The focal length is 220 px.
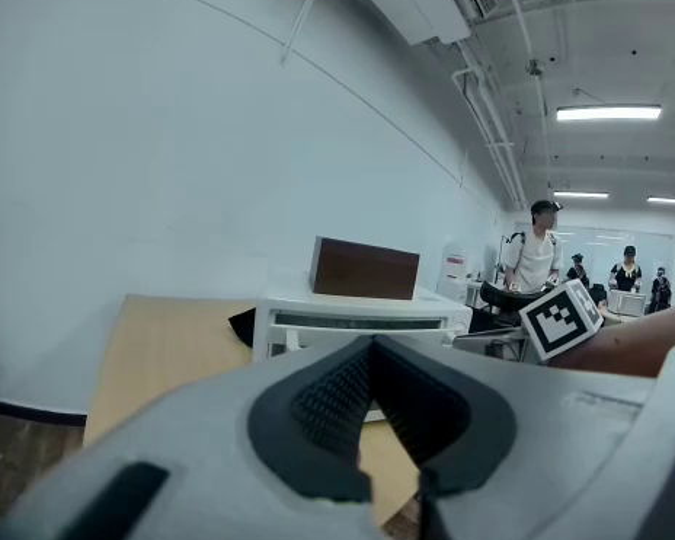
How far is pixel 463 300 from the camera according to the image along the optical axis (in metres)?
2.419

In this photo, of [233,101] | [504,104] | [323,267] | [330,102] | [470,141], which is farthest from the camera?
[470,141]

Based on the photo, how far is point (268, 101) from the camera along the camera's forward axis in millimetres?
923

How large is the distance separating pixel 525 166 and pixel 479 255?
8.771 ft

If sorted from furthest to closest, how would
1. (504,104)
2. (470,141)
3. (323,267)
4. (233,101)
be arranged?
1. (470,141)
2. (504,104)
3. (233,101)
4. (323,267)

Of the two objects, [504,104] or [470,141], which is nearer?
[504,104]

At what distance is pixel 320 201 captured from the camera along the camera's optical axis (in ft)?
4.177

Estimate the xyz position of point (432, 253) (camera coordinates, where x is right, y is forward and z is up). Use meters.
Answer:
(1.036, 2.252, 0.156)

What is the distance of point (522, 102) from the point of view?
1997 millimetres

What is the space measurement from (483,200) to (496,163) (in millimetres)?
694

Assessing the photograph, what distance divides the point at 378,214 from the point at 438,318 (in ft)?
4.318

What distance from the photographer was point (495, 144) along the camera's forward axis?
2071mm

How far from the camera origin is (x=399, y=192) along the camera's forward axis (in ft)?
5.618

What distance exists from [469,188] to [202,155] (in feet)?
10.317

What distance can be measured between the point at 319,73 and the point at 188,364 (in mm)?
1546

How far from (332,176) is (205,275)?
895mm

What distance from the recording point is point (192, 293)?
0.951m

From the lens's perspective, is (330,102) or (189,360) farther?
(330,102)

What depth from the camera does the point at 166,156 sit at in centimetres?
74.4

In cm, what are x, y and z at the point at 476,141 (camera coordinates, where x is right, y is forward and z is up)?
(212.2, 259.0, 192.5)

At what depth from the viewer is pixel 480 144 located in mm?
2724

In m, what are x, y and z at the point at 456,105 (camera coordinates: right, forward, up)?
(1.512, 2.086, 2.103)

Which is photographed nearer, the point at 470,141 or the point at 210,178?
the point at 210,178
